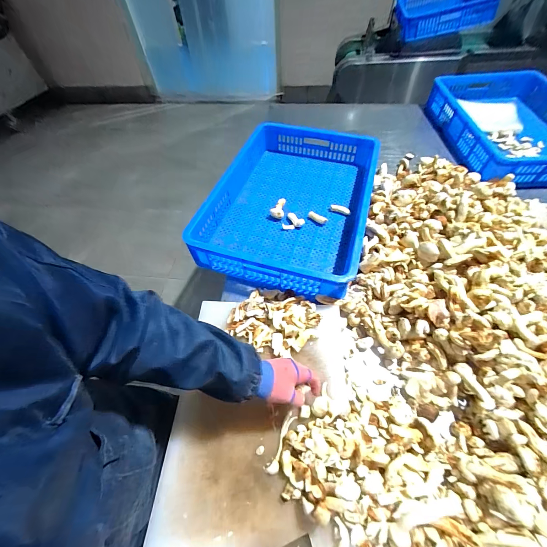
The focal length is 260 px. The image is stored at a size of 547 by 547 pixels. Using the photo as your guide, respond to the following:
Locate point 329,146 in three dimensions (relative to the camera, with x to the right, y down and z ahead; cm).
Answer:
(18.5, -42.4, 86.6)

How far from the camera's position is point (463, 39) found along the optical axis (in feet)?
3.831

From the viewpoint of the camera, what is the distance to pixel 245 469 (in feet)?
1.409

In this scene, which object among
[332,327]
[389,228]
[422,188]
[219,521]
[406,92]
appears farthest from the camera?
[406,92]

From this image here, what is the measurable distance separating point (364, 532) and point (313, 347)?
281 mm

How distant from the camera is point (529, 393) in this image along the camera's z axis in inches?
17.29

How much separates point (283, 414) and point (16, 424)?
0.388 metres

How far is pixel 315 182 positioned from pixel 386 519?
813 mm

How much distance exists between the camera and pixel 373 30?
4.216 feet

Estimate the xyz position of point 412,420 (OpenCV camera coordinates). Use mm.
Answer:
(251, 266, 471)

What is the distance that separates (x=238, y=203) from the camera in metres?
0.802

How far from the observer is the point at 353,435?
43.3 centimetres

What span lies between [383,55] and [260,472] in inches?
64.29

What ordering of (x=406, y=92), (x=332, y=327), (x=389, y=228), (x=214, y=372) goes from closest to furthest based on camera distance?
(x=214, y=372) < (x=332, y=327) < (x=389, y=228) < (x=406, y=92)

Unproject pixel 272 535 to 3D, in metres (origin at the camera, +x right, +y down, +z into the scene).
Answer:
(-0.001, 0.388, 0.386)

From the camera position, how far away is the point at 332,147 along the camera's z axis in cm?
86.5

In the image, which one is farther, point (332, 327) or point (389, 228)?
point (389, 228)

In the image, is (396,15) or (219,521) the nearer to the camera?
(219,521)

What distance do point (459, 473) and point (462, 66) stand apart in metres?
1.701

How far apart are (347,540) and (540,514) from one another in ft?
0.930

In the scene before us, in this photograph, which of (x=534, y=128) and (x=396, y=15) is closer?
(x=534, y=128)

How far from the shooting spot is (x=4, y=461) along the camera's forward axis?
0.503ft

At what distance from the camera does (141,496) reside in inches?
14.42
